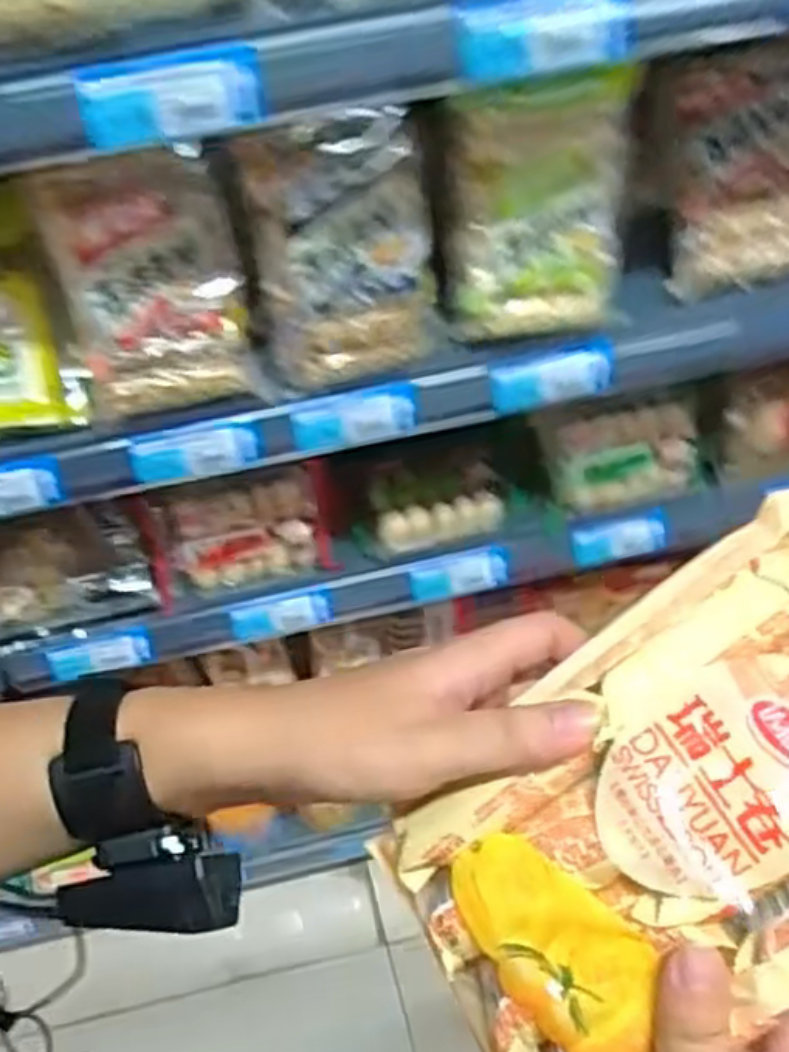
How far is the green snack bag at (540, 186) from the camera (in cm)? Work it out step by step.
Edges: (540, 81), (540, 336)
Actual size: about 18.6 cm
Apparent size = 336 - 81 = 255 px
Focal length: about 1010 px
Distance = focal length * actual size / apparent size = 1010 * 18.6 / 255 = 73.7 cm
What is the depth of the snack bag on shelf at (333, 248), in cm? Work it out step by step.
Edges: (316, 115), (367, 377)
Actual size: about 19.2 cm
Apparent size = sqrt((367 - 316)^2 + (377 - 115)^2) = 267 px
Distance = focal length * actual size / apparent size = 1010 * 19.2 / 267 = 72.6 cm
